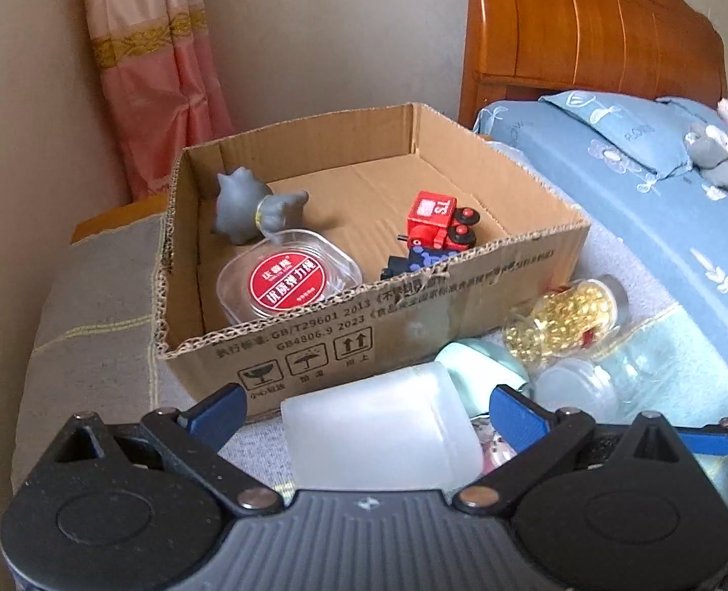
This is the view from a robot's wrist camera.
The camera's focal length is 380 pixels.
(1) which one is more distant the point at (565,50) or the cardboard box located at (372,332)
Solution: The point at (565,50) is deeper.
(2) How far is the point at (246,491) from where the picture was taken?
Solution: Somewhere near 6.1 centimeters.
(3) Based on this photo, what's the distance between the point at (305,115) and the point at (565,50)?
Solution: They're about 81.4 centimeters apart.
